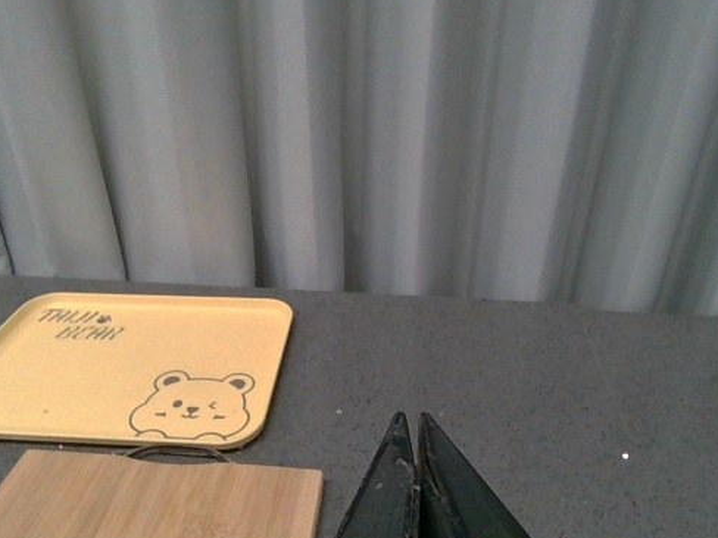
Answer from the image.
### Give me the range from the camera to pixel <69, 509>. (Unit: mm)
406 mm

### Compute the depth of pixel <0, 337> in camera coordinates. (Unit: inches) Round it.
24 in

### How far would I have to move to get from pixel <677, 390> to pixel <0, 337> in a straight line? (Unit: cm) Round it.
69 cm

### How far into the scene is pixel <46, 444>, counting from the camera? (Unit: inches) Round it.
19 in

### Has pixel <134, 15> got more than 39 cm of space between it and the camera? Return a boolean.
true

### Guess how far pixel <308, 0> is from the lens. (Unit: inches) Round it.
22 in

